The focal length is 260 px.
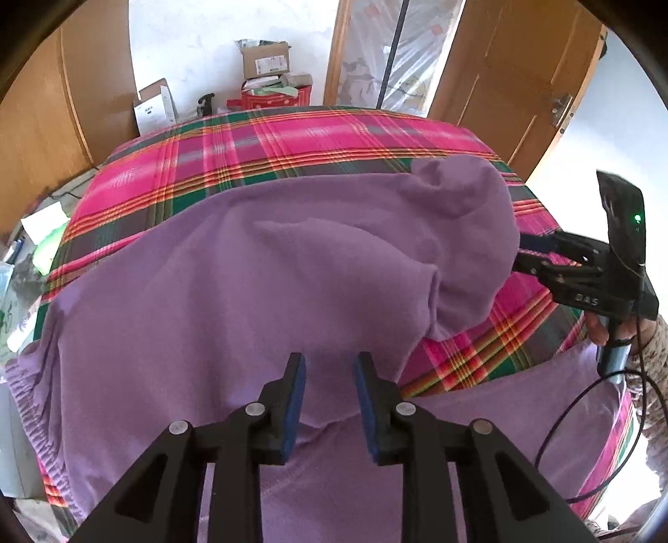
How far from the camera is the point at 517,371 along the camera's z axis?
0.174m

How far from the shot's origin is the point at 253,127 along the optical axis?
1.013 ft

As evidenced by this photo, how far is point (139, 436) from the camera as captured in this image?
0.108 m

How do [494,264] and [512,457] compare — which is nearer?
[512,457]

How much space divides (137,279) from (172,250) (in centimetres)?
3.7

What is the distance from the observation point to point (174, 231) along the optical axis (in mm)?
178

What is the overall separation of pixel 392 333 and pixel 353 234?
2.46 inches

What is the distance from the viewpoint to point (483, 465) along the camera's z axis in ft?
0.158

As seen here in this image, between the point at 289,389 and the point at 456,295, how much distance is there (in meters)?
0.142

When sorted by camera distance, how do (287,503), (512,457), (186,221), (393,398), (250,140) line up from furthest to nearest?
(250,140) → (186,221) → (287,503) → (393,398) → (512,457)

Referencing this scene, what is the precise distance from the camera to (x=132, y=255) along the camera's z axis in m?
0.163

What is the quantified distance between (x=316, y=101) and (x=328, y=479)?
1435 millimetres

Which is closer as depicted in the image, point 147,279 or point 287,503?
point 287,503

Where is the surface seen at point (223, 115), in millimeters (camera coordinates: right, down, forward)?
(-182, -299, 328)

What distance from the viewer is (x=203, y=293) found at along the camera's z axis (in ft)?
0.513

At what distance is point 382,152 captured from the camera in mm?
306

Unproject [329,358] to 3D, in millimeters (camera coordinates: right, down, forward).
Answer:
(-1, 34, 132)

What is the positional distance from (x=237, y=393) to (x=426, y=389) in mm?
123

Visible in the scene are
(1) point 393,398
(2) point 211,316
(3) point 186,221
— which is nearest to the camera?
(1) point 393,398

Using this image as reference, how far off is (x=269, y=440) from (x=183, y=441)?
0.027m

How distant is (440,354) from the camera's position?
0.573ft

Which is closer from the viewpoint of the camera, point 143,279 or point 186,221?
point 143,279

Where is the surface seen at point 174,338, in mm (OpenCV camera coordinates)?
(-100, 29, 140)
